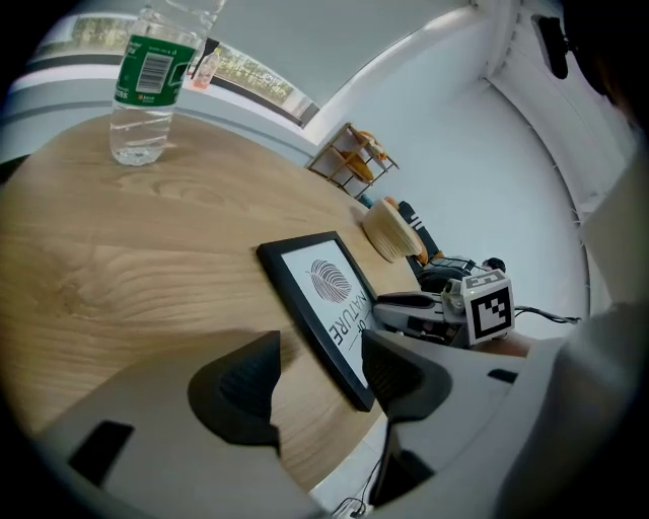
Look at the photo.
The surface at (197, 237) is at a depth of 4.1 in.
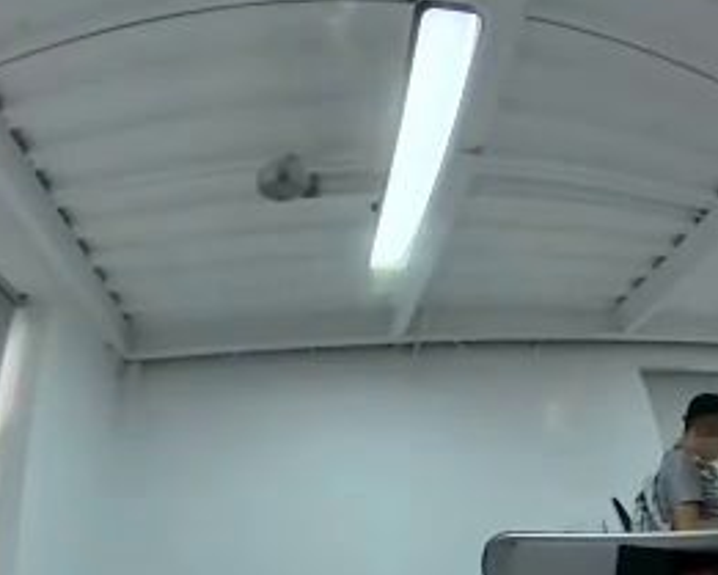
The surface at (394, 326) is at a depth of 123.1 in.
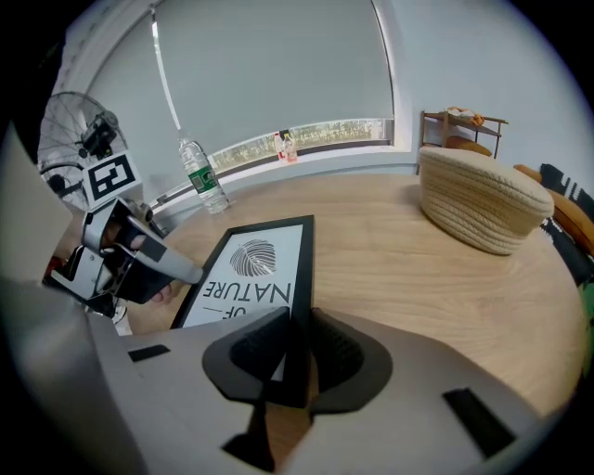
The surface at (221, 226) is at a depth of 10.9 in.
